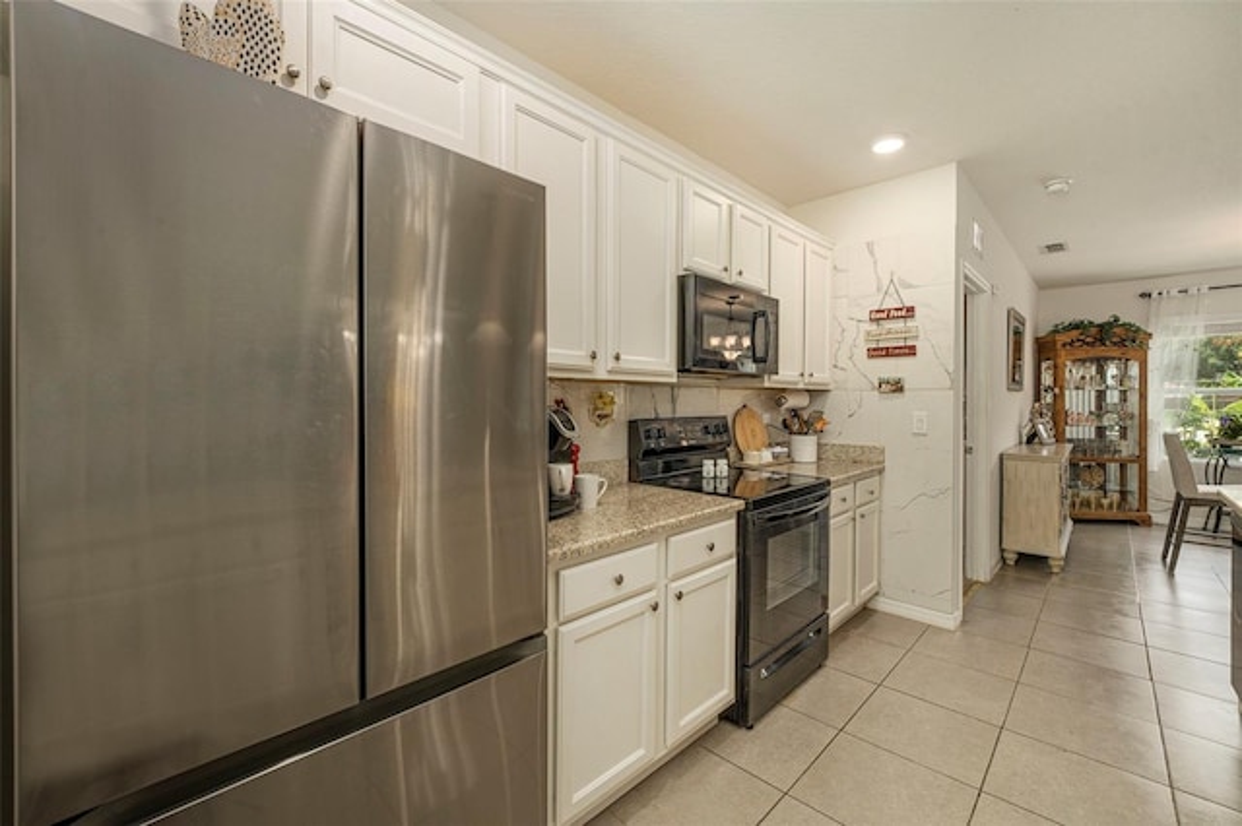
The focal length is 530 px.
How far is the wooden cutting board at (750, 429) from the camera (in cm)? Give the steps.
Edges: (744, 404), (744, 454)
True span ≈ 30.5 cm
Span in pixels = 454 - 404 = 50 px
Distance = focal length · true span / span in pixels = 530 · 30.5 / 50 = 323.3 cm
